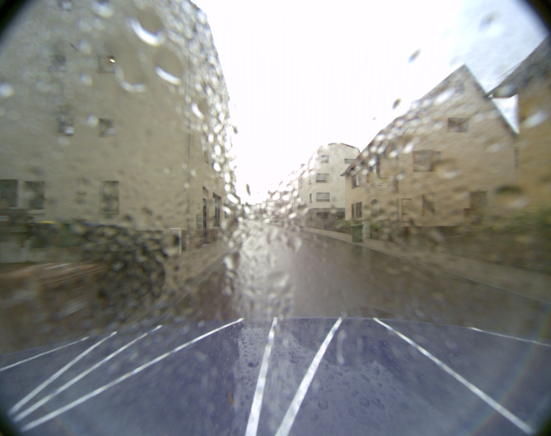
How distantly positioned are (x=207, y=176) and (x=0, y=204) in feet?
27.0

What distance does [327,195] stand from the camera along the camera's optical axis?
2889 centimetres

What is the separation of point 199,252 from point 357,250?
777cm

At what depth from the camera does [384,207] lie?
1306 cm

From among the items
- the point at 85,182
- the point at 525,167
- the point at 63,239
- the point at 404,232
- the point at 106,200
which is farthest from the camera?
the point at 404,232

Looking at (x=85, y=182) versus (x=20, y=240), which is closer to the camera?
(x=20, y=240)

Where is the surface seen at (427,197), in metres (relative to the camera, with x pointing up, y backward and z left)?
(1.39, -11.71, -9.12)

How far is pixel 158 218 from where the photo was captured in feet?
28.8

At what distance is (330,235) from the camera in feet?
56.3

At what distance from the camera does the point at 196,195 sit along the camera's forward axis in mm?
9397

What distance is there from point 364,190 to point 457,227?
6206 millimetres

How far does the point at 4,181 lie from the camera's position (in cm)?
842

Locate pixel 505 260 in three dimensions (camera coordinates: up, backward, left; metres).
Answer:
(-1.15, -5.60, -6.63)

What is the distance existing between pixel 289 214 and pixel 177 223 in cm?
3770

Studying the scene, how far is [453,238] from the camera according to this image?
11.6 metres

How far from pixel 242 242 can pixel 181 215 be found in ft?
17.0

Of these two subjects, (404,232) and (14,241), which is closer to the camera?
(14,241)

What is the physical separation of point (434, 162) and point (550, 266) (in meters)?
8.87

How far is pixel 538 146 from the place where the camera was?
5673 millimetres

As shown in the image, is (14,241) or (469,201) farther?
(469,201)

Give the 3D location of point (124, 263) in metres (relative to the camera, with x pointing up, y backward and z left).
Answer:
(-0.60, -2.69, 2.12)

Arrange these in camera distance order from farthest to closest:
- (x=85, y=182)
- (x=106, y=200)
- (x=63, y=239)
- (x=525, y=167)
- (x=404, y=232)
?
(x=404, y=232)
(x=106, y=200)
(x=85, y=182)
(x=63, y=239)
(x=525, y=167)

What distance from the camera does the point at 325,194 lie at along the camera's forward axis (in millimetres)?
28874
